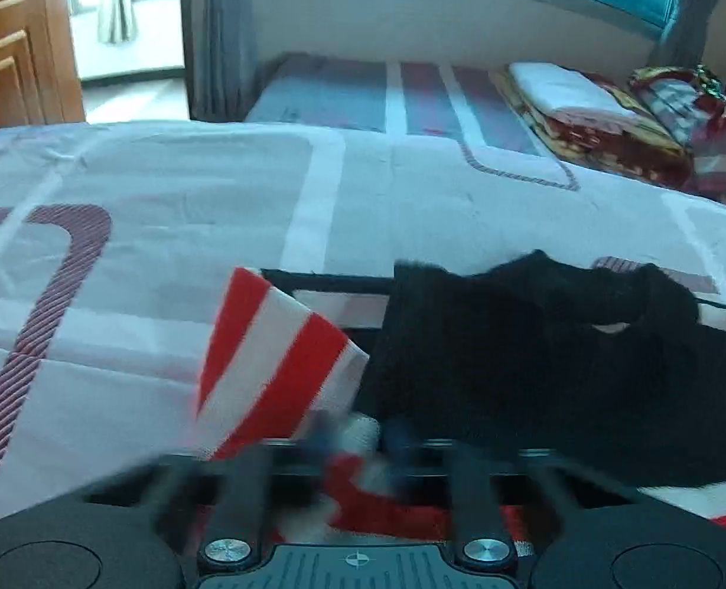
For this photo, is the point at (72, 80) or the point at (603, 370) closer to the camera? Of the point at (72, 80) and the point at (603, 370), the shallower in depth is the point at (603, 370).
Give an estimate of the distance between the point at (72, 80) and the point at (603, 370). The 3D distance between the point at (72, 80) and the point at (603, 370) comes to 247.8 cm.
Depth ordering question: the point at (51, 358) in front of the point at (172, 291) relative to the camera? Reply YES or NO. YES.
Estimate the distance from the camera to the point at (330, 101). The point at (330, 101) lies at roughly 121.4 cm from the camera.
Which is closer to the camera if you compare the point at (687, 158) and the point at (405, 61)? Of the point at (687, 158) and the point at (405, 61), the shallower in depth is the point at (687, 158).
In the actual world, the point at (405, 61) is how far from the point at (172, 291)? distance from the point at (405, 61) to the point at (172, 291) is roughly 170.8 cm
